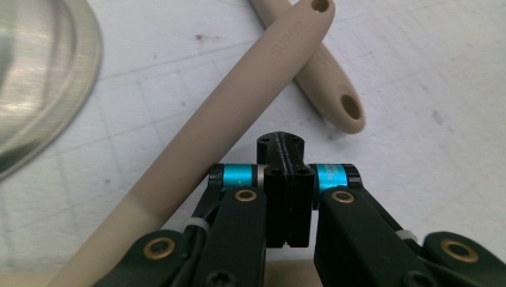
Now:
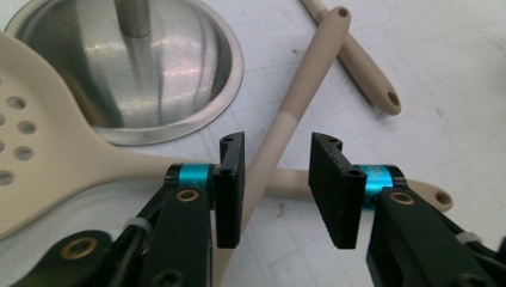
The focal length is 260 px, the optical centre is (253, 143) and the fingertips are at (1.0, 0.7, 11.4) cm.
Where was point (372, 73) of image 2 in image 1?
[318, 64]
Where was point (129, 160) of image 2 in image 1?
out of view
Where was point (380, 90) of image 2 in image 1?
[328, 92]
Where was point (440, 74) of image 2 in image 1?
[443, 55]
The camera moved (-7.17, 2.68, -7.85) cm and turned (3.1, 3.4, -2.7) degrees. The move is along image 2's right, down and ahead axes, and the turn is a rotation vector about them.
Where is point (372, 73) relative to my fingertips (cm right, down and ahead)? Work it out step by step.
Match in image 1: (318, 64)
Lens distortion: small
Without the rotation = (318, 64) rotated by (-3.1, -3.4, 2.7) degrees = (304, 83)
Disparity in x = 304 - 372 = -68 px
Pixels from centre = 304 - 253 = 51 px
Depth = (focal length · move right - pixels from centre · move ahead) / disparity = (260 · (-7.17) - 51 · (-7.85)) / (-68) = (-1864.2 - (-400.35)) / (-68) = -1463.85 / (-68) = 21.5 cm
Right of the camera ≈ 10.0 cm
Down from the camera ≈ -5.8 cm
From the fingertips = (right, down, depth) - fingertips = (10.0, -5.8, 21.5) - (1.0, 0.7, 11.4) = (9.0, -6.5, 10.1) cm
Between the fingers? no
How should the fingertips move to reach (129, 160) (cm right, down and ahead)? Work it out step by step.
Match in image 1: out of view, so can't triangulate
Depth by eye ≈ 13.4 cm
Right of the camera = (x - centre x) · depth / focal length = (129 - 253) · 13.4 / 260 = -6.4 cm
Down from the camera = (y - centre y) · depth / focal length = (160 - 143) · 13.4 / 260 = 0.9 cm
From the fingertips = (right, down, depth) - fingertips = (-6.4, 0.9, 13.4) - (1.0, 0.7, 11.4) = (-7.4, 0.2, 2.0) cm
Between the fingers? no
